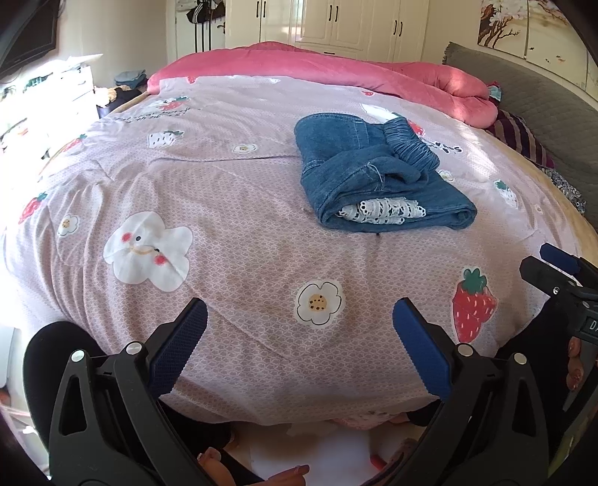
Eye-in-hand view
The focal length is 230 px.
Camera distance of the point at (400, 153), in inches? about 8.4 in
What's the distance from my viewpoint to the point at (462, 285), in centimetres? about 16.8 cm
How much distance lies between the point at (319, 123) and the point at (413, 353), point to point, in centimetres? about 24.9 cm
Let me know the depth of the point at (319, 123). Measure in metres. about 0.247 m
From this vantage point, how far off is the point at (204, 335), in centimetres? about 14.0 cm
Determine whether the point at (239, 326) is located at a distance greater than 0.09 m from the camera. yes
